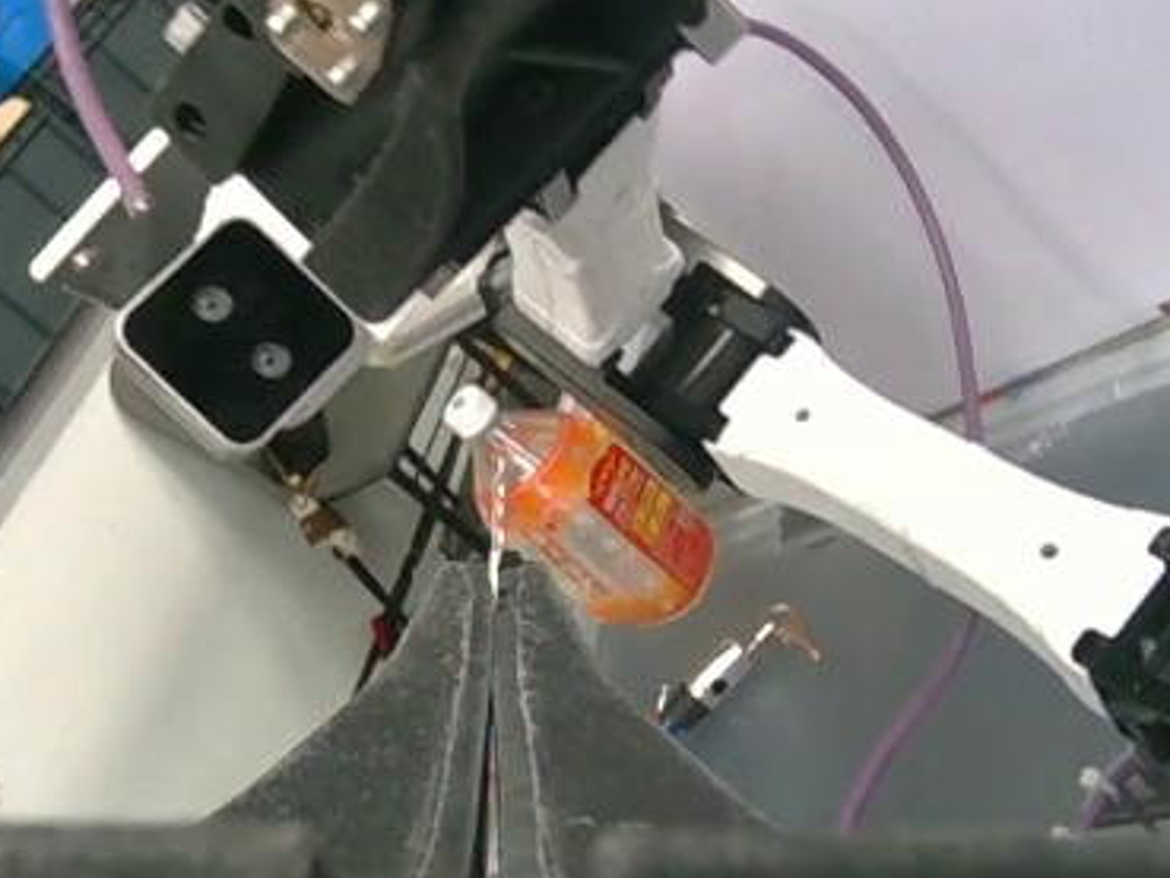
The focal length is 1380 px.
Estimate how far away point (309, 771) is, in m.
0.086
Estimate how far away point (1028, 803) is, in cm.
62.3
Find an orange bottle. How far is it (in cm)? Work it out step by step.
Position in the image: (581, 505)
Endpoints: (450, 399), (692, 600)
Span in the image = √((692 - 450)² + (600 - 399)²) = 315 px
True span ≈ 20.3 cm
Depth = focal length · true span / span in the image = 1380 · 20.3 / 315 = 88.9 cm
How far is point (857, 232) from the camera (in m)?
0.778
